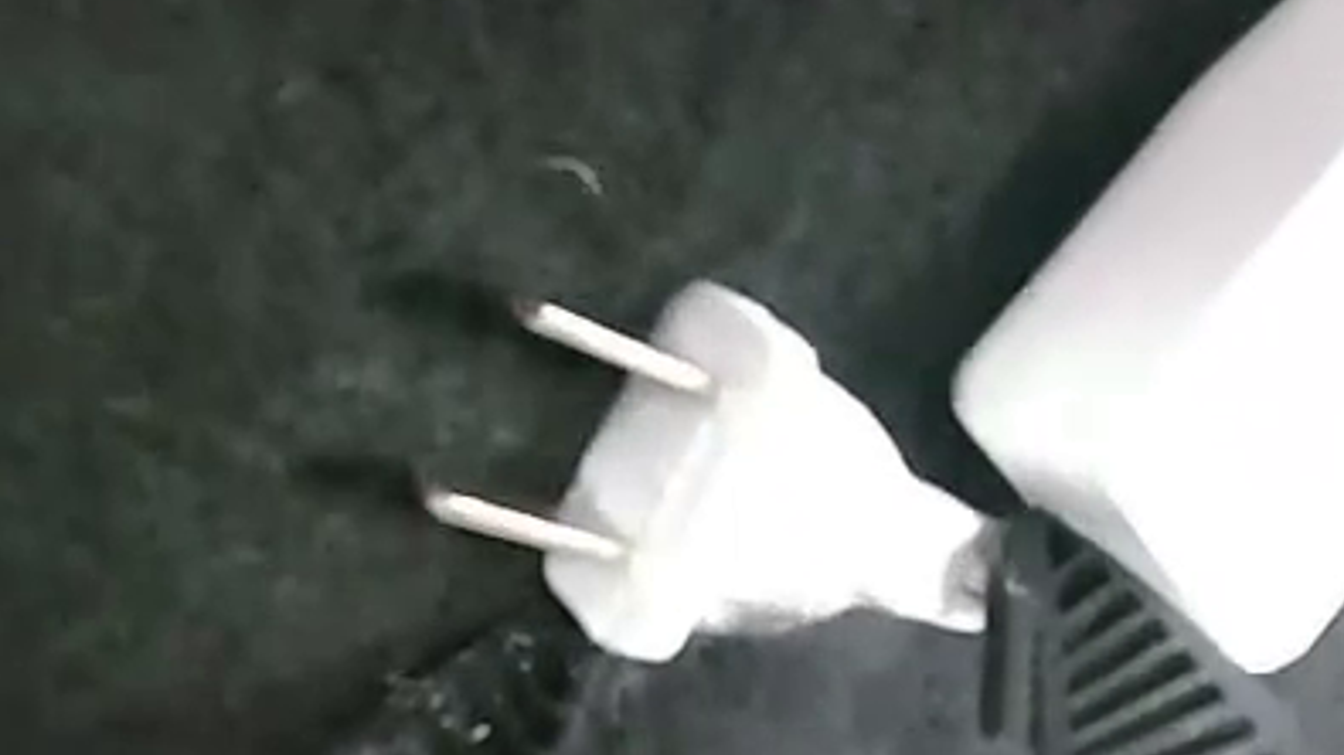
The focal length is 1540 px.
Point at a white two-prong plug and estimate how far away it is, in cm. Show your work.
Location: (712, 498)
Opposite edges: (607, 648), (825, 378)
Size in pixels = sqrt((825 - 607)**2 + (648 - 378)**2) = 347 px
Real size ~ 2.4 cm
Depth = focal length * real size / size in pixels = 1540 * 2.4 / 347 = 10.7 cm
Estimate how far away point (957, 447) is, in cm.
12.4
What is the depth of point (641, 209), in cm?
10.2
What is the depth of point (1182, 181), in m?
0.112
